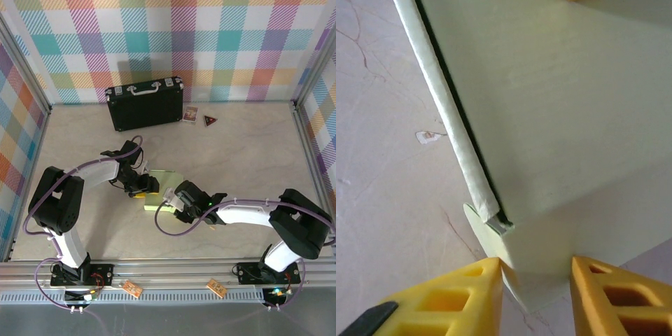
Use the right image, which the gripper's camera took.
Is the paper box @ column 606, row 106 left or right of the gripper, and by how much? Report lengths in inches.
right: 0.8

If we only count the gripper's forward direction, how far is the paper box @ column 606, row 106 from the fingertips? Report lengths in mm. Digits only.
13

